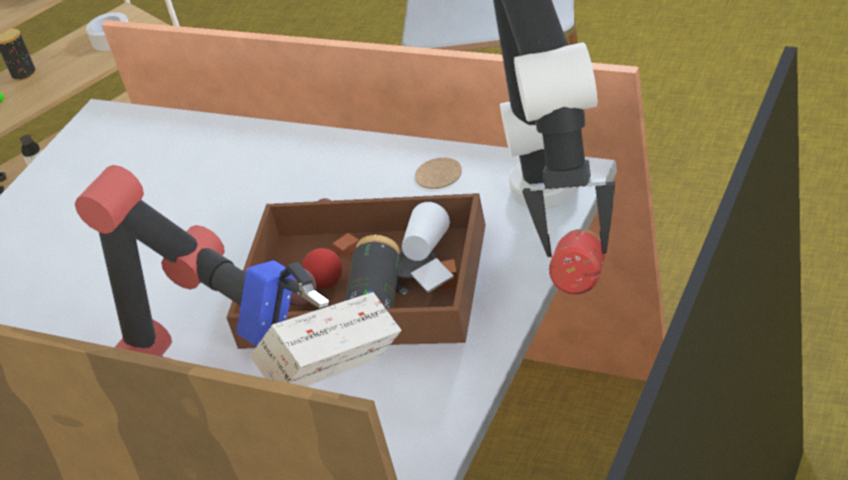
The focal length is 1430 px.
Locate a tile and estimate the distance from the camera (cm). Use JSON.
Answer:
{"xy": [432, 275], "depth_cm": 244.0}

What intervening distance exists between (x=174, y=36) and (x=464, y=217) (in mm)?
911

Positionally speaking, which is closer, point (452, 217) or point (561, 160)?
point (561, 160)

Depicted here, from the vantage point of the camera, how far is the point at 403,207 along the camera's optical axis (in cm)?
256.9

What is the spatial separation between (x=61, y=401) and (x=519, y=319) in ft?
2.47

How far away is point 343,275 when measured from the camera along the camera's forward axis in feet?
8.34

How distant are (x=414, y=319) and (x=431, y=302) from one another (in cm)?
11.1

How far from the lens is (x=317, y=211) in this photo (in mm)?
2605

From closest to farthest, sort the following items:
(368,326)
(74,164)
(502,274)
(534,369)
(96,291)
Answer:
(368,326) < (502,274) < (96,291) < (74,164) < (534,369)

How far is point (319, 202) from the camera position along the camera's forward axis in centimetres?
259.7

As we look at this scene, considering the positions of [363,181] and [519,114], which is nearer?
[519,114]

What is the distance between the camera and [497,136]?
2.91 m

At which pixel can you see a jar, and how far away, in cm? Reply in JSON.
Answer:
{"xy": [374, 269], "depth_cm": 240.0}

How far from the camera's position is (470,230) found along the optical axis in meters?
2.46

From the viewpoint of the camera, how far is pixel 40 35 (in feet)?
16.25

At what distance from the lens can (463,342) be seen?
235.9 cm

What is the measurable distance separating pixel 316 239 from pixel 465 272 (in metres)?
0.37

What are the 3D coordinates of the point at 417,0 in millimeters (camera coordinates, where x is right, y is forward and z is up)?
(-17, 3767, 633)

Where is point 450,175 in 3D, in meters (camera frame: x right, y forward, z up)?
(0.050, 2.704, 0.122)
